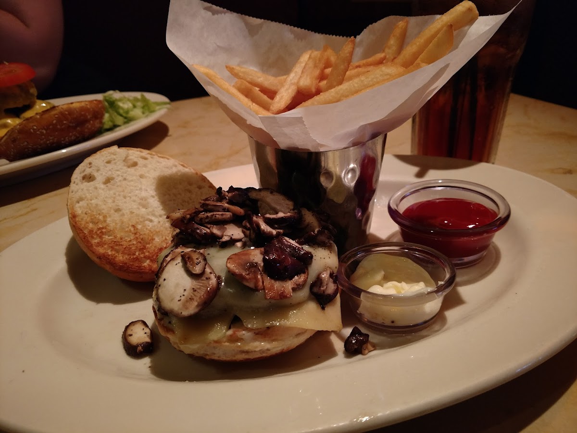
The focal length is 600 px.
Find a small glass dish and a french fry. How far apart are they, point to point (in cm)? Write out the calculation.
Small glass dish: pixel (450, 237), depth ≈ 37.6 cm
French fry: pixel (358, 84), depth ≈ 35.5 cm
Gap in the image plane ≈ 10.9 cm
Depth gap = 37.6 − 35.5 = 2.1 cm
Total distance = √(gap in the image plane² + depth gap²) = √(10.9² + 2.1²) = 11.1 cm
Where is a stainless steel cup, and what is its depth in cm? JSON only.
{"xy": [327, 184], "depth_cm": 38.0}
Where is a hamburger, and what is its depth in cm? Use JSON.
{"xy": [208, 254], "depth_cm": 32.2}
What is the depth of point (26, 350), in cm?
32.1
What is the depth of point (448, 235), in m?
0.375
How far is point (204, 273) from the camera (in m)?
0.309
